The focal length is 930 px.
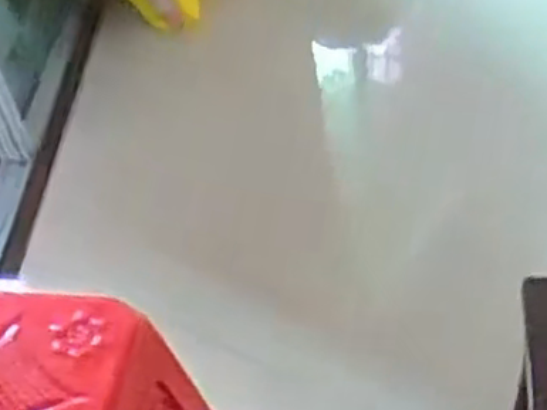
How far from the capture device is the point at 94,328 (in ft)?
3.573

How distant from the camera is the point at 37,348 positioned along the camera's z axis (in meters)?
1.102

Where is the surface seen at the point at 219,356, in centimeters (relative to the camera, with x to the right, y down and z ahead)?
(-11.1, 32.1, 198.2)

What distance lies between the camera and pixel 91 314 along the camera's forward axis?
1.106 metres

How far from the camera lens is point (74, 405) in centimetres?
105.5

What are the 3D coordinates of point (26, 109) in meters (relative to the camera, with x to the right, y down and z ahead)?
(-0.544, -0.210, 2.188)

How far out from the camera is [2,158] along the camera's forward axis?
7.457ft

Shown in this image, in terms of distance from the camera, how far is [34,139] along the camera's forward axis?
224.0 centimetres

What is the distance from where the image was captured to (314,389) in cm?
189.8

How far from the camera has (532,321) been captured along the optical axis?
1.274 m

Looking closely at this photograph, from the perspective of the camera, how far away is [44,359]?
1.078 meters
